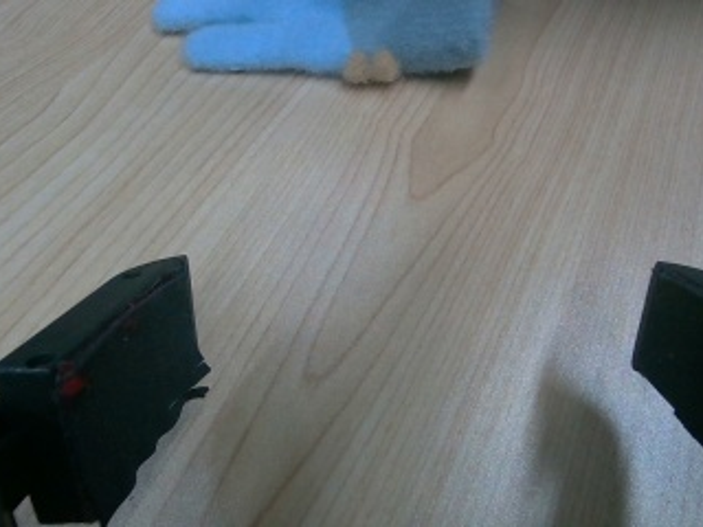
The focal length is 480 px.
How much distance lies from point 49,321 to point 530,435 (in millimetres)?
116

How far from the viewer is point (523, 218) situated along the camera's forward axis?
0.130 meters

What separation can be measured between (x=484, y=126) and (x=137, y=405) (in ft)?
0.410

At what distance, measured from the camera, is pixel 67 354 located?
0.202 feet

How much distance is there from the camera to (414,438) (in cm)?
10.0

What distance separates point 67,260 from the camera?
0.130m

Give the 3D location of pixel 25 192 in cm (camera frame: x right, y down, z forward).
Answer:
(-9.6, -2.1, 14.4)

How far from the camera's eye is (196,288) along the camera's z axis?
123 mm

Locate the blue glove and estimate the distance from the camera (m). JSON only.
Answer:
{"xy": [346, 34], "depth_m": 0.160}

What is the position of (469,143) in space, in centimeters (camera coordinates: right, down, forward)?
(3.7, -3.7, 14.6)

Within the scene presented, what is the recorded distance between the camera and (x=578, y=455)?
0.097 meters

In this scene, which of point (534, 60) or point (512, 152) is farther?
point (534, 60)

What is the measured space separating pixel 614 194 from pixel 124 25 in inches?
7.41

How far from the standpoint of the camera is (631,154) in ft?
0.461

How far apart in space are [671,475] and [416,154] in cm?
10.2

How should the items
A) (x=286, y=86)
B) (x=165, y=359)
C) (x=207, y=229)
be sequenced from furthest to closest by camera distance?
(x=286, y=86) → (x=207, y=229) → (x=165, y=359)

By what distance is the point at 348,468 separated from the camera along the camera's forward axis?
0.098 meters

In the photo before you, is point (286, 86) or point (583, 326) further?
point (286, 86)
